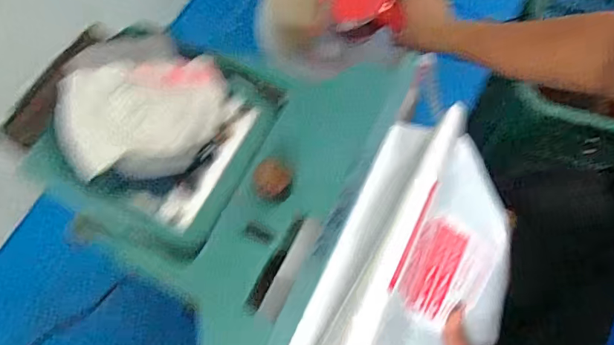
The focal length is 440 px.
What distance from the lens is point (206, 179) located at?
1.365 ft

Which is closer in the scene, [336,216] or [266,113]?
[336,216]

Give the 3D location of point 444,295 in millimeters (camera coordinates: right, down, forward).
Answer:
(122, 109, 385)

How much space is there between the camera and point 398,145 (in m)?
0.438

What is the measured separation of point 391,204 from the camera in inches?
15.99

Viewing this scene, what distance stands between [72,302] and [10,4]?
51.6cm

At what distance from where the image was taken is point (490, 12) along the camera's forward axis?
2.684ft

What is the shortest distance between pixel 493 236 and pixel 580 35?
22.2 cm

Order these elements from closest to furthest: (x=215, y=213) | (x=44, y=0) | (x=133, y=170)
(x=133, y=170)
(x=215, y=213)
(x=44, y=0)

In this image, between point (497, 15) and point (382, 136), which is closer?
point (382, 136)

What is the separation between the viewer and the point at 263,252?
38.1 centimetres

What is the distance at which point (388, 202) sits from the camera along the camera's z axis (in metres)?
0.410

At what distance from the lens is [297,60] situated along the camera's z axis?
679 mm

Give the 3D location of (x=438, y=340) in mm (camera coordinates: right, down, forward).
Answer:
(115, 146, 379)

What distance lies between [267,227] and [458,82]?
1.314 feet

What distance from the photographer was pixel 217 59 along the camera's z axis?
43.3 cm

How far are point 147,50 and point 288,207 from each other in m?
0.189

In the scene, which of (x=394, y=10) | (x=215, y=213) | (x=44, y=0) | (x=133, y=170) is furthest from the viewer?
(x=44, y=0)

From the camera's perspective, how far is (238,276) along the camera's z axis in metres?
0.381

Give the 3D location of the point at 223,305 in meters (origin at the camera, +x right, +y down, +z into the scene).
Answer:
(-0.070, 0.113, 0.379)

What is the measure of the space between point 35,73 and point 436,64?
0.737 m

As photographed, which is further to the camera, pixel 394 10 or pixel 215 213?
pixel 394 10

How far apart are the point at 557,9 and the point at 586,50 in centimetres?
46.4
